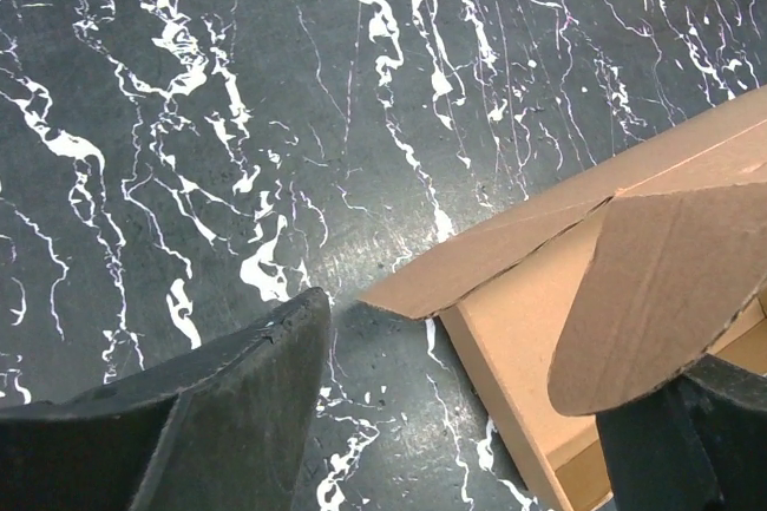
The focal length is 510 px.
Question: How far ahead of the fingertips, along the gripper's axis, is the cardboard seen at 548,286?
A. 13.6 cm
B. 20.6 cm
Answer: A

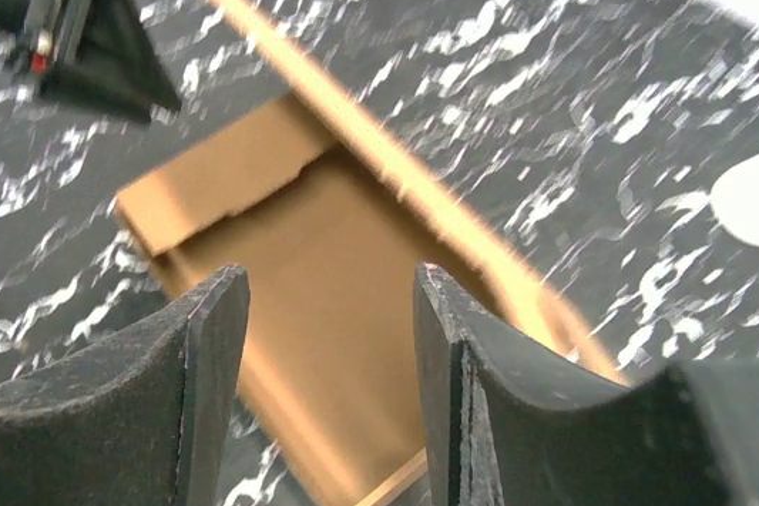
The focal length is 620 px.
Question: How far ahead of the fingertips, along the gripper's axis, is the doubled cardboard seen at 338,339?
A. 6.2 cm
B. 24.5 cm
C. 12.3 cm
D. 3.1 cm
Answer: C

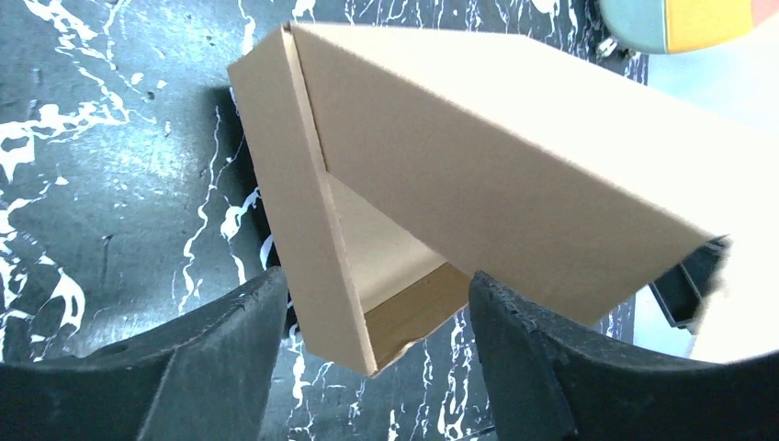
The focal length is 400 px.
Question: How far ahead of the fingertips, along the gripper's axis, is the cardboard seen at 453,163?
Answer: 2.6 cm

